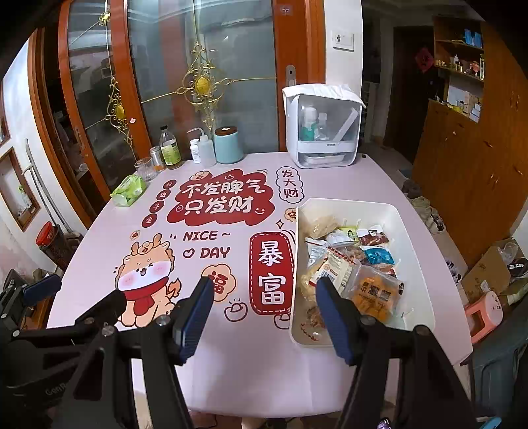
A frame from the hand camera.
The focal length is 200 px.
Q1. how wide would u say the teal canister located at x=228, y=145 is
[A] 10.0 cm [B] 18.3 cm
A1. A

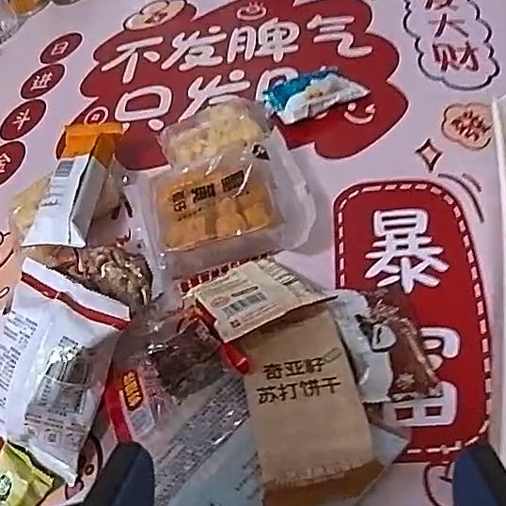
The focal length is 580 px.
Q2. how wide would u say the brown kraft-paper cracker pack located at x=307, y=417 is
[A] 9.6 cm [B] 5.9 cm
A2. B

